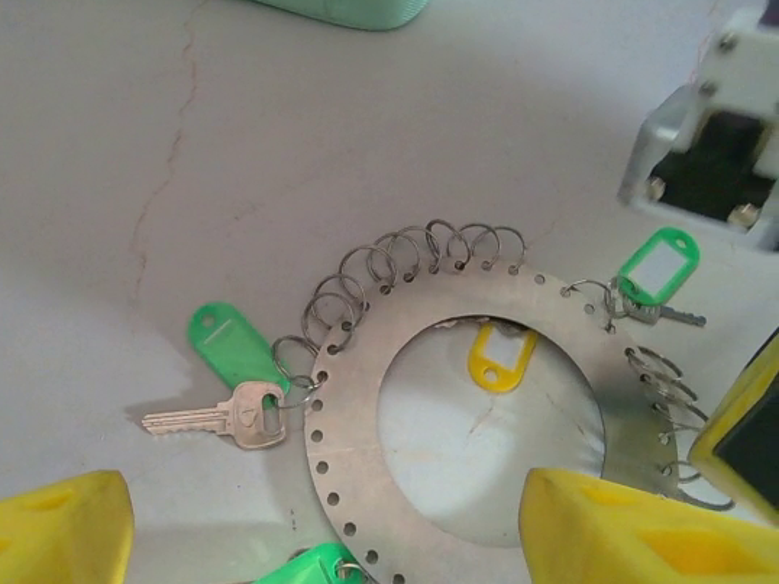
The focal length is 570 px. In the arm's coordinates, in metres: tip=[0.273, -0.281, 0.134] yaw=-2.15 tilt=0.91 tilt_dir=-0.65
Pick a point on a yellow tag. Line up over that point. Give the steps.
Yellow tag: at (501, 358)
Where the gripper would land: (295, 534)
Gap right in the image ≈ 0.082 m
Gap up in the image ≈ 0.066 m
Image right, in the arm's axes = (cos(yaw), sin(yaw)) = (cos(-2.15), sin(-2.15)) = (-0.547, -0.837)
Image up, in the arm's axes = (-sin(yaw), cos(yaw)) = (0.837, -0.547)
Move = gap right × image right + gap up × image up = 0.082 × (-0.547, -0.837) + 0.066 × (0.837, -0.547) = (0.010, -0.105) m
Target = tip + move = (0.273, -0.281) + (0.010, -0.105) = (0.283, -0.386) m
Distance to move = √(0.010² + (-0.105)²) = 0.105 m
Lined up before the move (within 0.02 m)? 0.105 ≥ 0.02, so no
